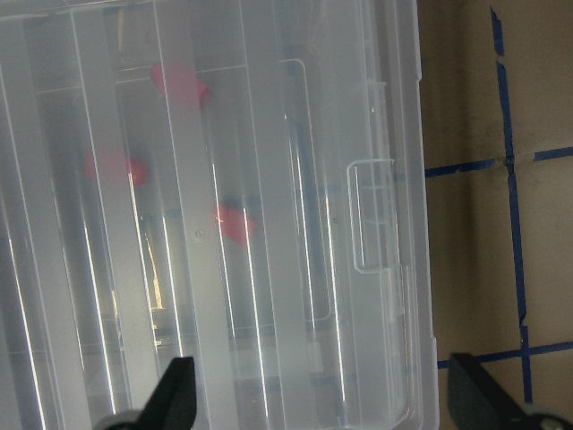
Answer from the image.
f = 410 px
<question>By how much does the camera's distance to the point at x=489, y=332 exceed its distance to the point at x=179, y=376? A rough figure will do.</question>
<answer>38 centimeters</answer>
<question>By how much does the camera's distance to the point at x=466, y=72 exceed its distance to the point at x=175, y=417? A rough figure will do.</question>
<answer>35 centimeters</answer>
<question>Give me the range from the camera to the point at x=459, y=275. A rough figure will do.</question>
<answer>50 centimeters</answer>
<question>Compute the depth of the point at x=459, y=331 in camera coordinates. A rough figure will do.</question>
<answer>51 centimeters</answer>
<question>Need depth of the point at x=548, y=381 from the camera. A rough figure will do.</question>
<answer>52 centimeters</answer>
<question>Give the 3D distance separating the point at x=175, y=417 and the point at x=548, y=381. A rough figure will do.</question>
<answer>55 centimeters</answer>
<question>Based on this photo, what's the distance between the point at x=489, y=332 and the point at x=466, y=72? A rough figure will do.</question>
<answer>31 centimeters</answer>
